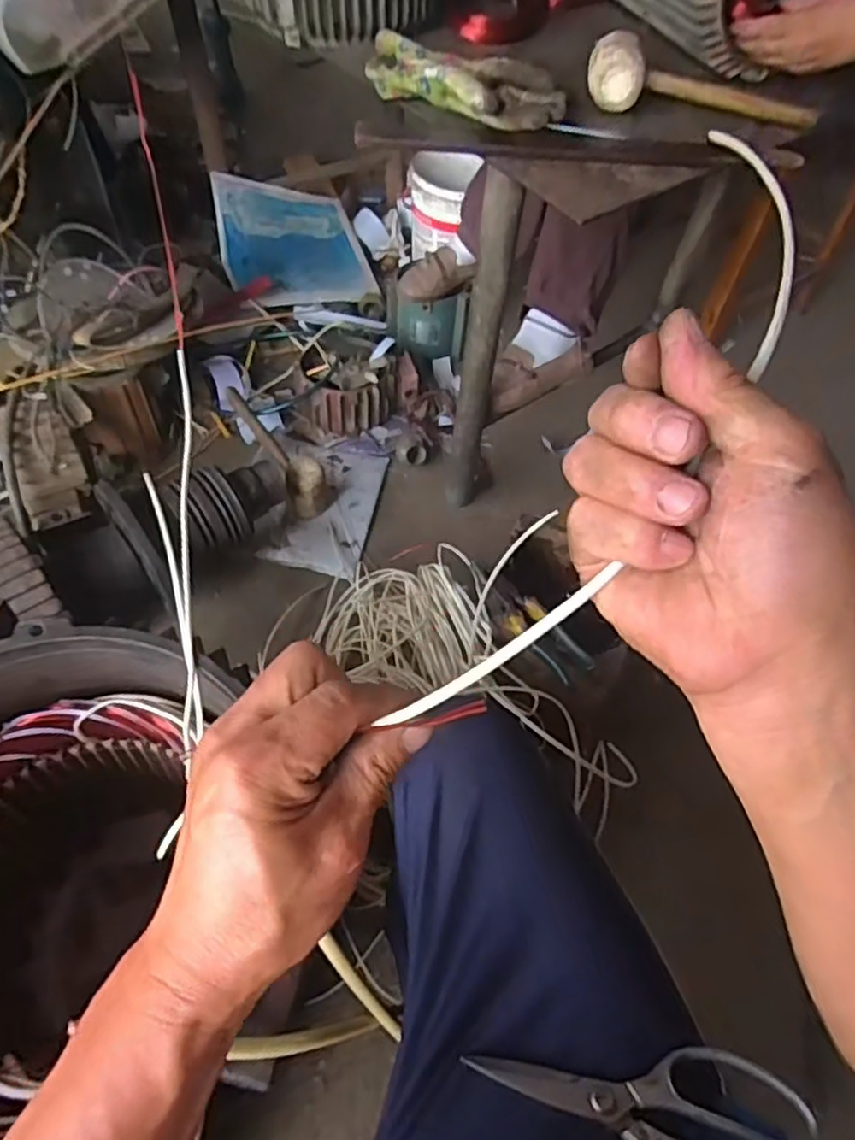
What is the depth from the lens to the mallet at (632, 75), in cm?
75.9
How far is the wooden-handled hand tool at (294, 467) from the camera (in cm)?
125.5
